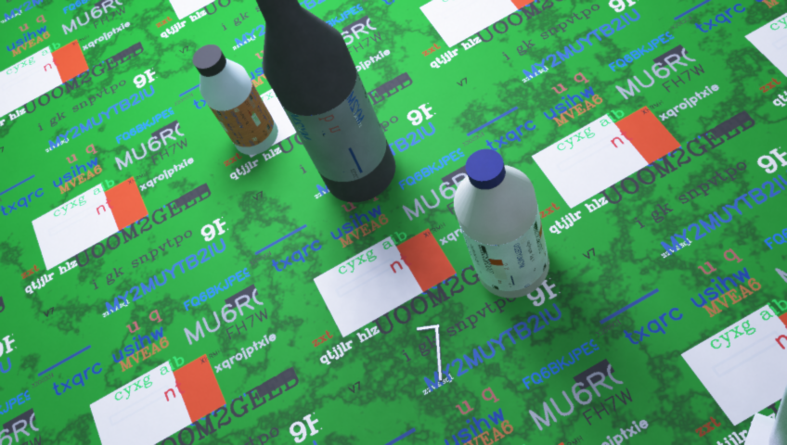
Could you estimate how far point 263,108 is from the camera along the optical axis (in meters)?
0.993

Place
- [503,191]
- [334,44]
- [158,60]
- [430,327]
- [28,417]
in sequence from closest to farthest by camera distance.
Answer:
[503,191]
[334,44]
[430,327]
[28,417]
[158,60]

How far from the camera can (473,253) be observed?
32.33 inches

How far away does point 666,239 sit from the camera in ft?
2.828

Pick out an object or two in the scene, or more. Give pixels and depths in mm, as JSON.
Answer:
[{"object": "hex key", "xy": [437, 348], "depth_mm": 858}]

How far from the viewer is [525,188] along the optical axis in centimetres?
77.1

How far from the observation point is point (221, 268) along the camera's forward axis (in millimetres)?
962

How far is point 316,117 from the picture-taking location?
839 mm

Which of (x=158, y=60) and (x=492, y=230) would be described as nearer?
(x=492, y=230)

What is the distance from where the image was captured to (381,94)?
102.6cm

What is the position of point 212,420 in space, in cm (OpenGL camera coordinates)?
(-16.7, -18.3, -87.9)

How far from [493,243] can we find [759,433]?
0.270 meters

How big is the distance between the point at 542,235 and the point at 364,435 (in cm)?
23.5

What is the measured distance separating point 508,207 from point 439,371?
0.177 meters

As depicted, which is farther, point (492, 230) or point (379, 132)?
point (379, 132)

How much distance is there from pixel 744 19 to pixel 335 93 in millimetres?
440

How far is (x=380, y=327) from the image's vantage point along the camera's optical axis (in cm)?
88.6

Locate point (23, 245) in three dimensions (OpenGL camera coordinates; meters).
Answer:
(-0.404, -0.025, -1.039)
